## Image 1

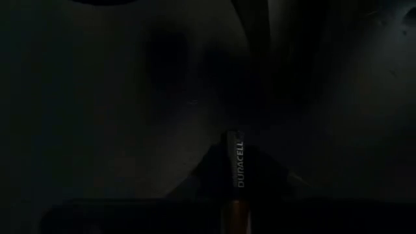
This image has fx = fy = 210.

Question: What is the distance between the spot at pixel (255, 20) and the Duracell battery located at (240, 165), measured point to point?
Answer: I'd say 0.07m.

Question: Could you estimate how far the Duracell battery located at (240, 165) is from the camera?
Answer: 0.09m from the camera.

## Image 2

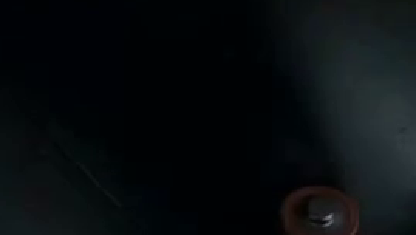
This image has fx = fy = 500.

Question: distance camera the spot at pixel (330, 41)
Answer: Roughly 0.07m from the viewpoint.

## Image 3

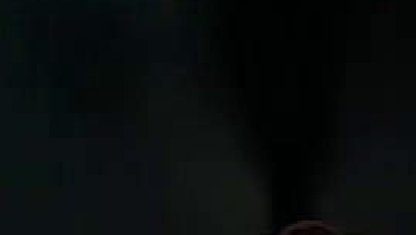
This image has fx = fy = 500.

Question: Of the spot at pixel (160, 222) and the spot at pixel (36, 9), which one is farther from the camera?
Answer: Looks like the spot at pixel (160, 222).

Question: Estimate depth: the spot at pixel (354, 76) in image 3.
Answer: The depth is 0.11m.

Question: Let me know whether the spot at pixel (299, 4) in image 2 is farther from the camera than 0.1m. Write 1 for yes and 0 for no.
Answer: 0

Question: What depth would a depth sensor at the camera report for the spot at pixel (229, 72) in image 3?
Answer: Approximately 0.12m.

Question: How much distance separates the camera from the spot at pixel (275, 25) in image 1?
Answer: Looks like 0.11m.

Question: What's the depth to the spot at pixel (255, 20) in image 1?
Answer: Looks like 0.10m.

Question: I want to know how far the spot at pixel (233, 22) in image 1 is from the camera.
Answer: Around 0.13m.

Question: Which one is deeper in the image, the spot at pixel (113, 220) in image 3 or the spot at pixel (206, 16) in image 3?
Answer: That's the spot at pixel (113, 220) in image 3.

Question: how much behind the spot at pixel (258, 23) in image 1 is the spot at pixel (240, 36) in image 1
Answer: The gap is 0.03m.

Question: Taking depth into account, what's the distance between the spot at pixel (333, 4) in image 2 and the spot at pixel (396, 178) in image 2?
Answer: Just about 0.04m.

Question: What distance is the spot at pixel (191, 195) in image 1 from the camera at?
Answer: Its depth is about 0.06m.

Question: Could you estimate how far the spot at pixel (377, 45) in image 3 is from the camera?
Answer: Roughly 0.11m.

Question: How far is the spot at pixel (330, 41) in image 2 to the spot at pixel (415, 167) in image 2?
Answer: Estimated: 0.04m.

